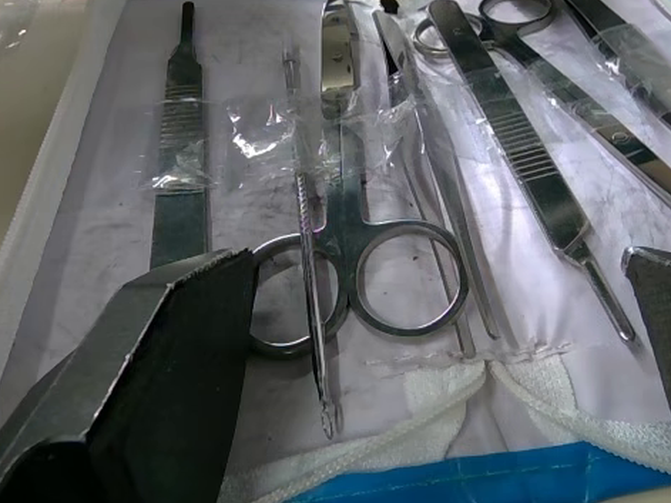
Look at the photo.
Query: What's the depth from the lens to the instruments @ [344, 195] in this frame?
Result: 12 centimeters.
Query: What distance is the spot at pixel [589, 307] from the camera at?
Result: 10 centimeters.
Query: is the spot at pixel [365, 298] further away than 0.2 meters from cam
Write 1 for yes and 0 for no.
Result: 0
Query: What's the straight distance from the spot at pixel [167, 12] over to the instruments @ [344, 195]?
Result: 10 centimeters.
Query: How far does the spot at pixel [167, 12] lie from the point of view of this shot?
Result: 17 centimeters.
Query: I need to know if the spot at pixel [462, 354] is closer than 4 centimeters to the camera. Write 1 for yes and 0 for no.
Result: 0
